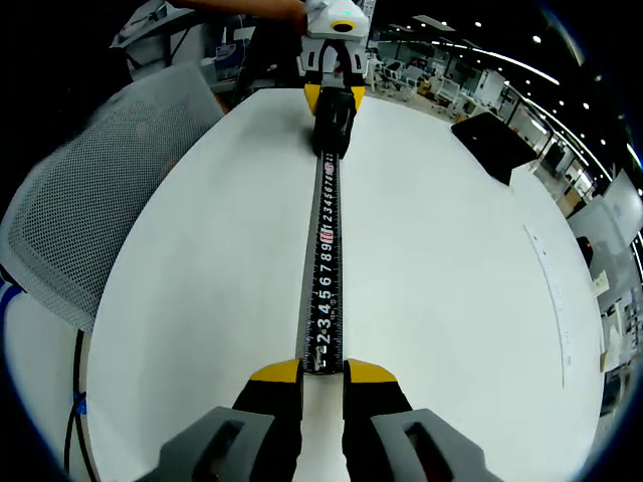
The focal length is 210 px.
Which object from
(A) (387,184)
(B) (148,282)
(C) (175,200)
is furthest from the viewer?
(A) (387,184)

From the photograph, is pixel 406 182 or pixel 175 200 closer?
pixel 175 200

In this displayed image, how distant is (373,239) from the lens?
0.188 metres

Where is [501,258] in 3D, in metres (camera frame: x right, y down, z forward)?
(0.232, 0.003, 0.206)

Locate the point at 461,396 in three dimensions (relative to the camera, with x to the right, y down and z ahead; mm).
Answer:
(114, 116, 120)

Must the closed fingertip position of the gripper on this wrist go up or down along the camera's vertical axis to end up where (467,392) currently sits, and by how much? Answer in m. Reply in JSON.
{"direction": "down", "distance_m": 0.053}

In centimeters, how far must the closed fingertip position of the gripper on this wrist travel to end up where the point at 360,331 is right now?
2.9

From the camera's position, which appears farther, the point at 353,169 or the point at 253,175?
the point at 353,169

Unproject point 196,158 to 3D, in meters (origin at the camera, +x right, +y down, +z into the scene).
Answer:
(-0.174, -0.134, 0.232)

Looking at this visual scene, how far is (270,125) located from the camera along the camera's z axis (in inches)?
11.61

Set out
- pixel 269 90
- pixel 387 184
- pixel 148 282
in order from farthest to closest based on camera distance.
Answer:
pixel 269 90, pixel 387 184, pixel 148 282

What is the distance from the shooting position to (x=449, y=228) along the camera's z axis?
21.4 centimetres

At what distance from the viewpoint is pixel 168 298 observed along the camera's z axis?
0.437 ft

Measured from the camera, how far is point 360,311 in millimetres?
152

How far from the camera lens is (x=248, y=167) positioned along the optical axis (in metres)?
0.225

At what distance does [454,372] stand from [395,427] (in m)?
0.126

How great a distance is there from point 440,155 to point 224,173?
1.184 ft

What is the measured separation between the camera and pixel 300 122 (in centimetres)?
31.0

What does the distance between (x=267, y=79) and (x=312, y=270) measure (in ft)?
3.732

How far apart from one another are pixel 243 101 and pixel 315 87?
0.857ft

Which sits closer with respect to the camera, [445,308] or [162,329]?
[162,329]

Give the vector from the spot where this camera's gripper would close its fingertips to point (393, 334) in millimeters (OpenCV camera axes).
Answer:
(48, -3, 19)

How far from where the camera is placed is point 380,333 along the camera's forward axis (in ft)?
0.473

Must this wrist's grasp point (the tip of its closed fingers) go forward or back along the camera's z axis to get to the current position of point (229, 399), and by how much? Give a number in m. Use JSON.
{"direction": "back", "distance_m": 0.019}

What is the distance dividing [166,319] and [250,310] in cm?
7.1

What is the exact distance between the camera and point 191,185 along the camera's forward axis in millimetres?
201
